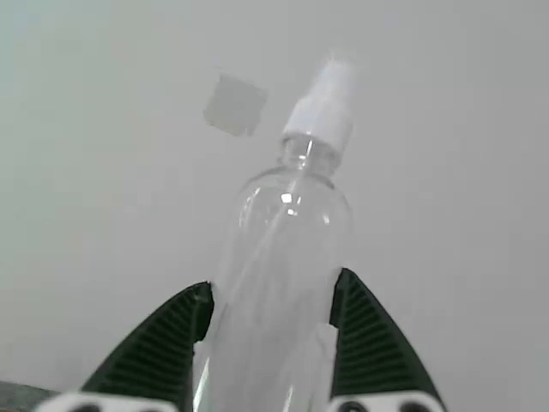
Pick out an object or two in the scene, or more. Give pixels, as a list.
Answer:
- held bottle [283, 249]

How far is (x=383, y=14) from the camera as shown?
394 mm
